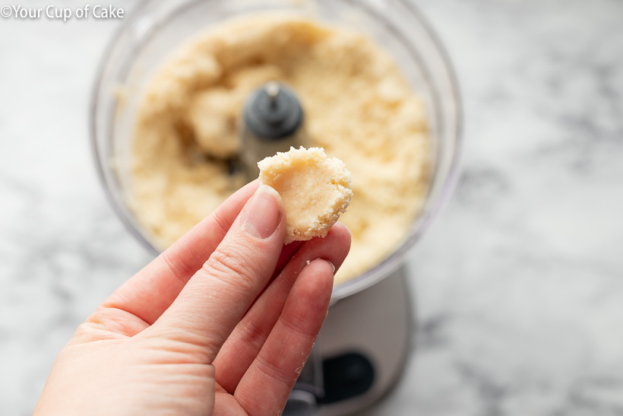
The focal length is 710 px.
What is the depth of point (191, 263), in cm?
27.9
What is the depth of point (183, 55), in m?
0.37
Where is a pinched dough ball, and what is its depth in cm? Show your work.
Position in the image: (308, 189)
Opposite edges: (289, 151), (328, 231)
Size in pixels = sqrt((328 - 289)^2 + (231 - 151)^2) = 89 px
True size: about 3.2 cm
Depth = focal length * true size / size in pixels = 710 * 3.2 / 89 = 25.5 cm
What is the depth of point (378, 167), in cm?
36.8
